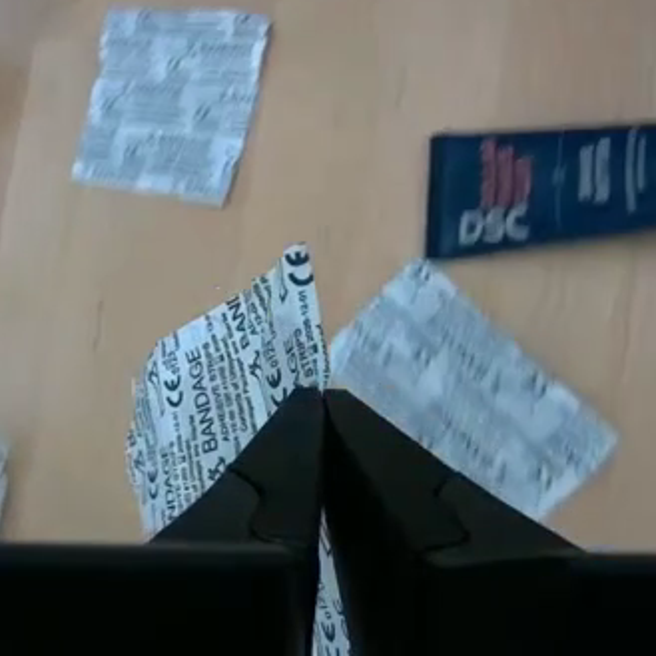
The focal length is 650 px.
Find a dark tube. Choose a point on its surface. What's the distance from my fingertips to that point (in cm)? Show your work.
Where the fingertips would meet: pixel (317, 416), depth ≈ 11.0 cm
Dark tube: pixel (611, 176), depth ≈ 18.9 cm
Ahead = object depth − fingertip depth = 18.9 − 11.0 = 7.9 cm
Right of the fingertips ≈ 9.4 cm
Down from the fingertips ≈ -5.7 cm
Total distance = √(ahead² + right² + down²) = √(7.9² + 9.4² + (-5.7)²) = 13.5 cm
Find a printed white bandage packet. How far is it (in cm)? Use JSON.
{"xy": [214, 407], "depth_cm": 13.2}
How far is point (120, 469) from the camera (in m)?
0.28
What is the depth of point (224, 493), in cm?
6.8
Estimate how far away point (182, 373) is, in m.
0.14
